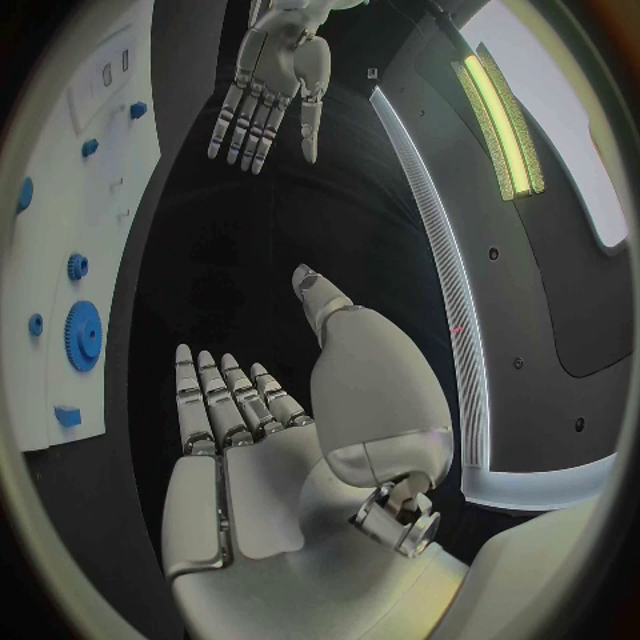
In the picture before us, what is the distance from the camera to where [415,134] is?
1.274 m
